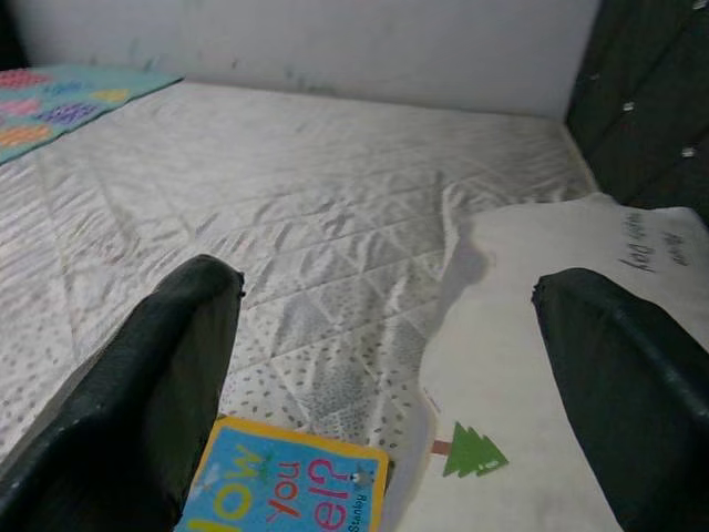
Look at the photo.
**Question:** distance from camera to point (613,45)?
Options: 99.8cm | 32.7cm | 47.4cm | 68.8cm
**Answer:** 99.8cm

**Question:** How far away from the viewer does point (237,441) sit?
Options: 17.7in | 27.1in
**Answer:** 17.7in

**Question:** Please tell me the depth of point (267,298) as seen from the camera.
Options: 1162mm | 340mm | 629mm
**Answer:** 629mm

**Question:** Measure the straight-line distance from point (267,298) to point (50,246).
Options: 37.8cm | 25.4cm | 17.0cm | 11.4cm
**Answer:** 37.8cm

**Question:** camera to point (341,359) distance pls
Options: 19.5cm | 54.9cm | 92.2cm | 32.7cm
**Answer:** 54.9cm

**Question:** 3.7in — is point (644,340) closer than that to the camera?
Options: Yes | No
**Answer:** Yes

